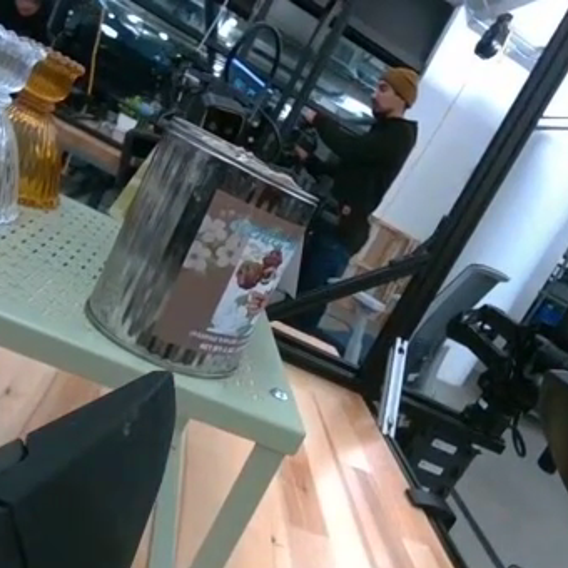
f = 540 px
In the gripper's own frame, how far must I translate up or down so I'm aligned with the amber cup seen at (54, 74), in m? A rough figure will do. The gripper should go 0.08 m up.
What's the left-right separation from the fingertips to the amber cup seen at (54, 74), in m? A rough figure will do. 0.17 m to the left or so.
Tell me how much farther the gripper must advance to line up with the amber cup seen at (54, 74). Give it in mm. 271 mm or so.
